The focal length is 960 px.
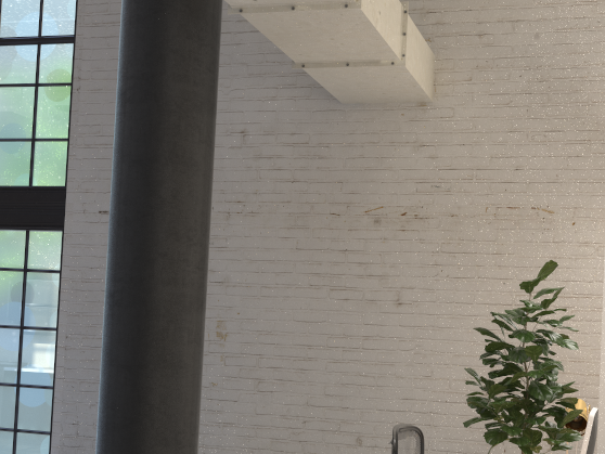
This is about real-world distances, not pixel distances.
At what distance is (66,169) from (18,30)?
3.83ft

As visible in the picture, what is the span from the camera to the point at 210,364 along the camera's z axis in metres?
6.30

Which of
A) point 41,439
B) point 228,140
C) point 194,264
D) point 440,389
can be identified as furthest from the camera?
point 41,439

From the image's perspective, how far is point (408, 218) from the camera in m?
5.99

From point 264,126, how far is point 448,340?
1.86m

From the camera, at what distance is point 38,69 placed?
290 inches

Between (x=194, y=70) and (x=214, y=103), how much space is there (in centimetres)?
22

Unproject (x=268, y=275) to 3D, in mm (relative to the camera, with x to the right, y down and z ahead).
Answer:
(-219, 317, 6246)

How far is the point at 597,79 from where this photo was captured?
5.72 metres

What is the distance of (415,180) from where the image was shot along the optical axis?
236 inches

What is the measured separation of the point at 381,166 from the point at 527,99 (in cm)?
99

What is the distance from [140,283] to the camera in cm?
494

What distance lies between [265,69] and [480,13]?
1.44 metres

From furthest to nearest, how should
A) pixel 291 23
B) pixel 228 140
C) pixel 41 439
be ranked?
pixel 41 439 > pixel 228 140 > pixel 291 23

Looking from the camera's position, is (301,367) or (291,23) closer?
(291,23)

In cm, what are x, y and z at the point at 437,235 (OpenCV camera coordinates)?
(83, 5, 591)

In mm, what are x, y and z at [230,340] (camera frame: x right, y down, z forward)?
(-468, 742, 6275)

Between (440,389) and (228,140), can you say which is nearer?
(440,389)

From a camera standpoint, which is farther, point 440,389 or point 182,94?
point 440,389

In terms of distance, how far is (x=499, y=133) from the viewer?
5.87 m

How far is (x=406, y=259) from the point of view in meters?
5.96

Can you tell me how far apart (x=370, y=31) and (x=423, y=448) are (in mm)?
2073

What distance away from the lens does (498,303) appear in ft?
18.8
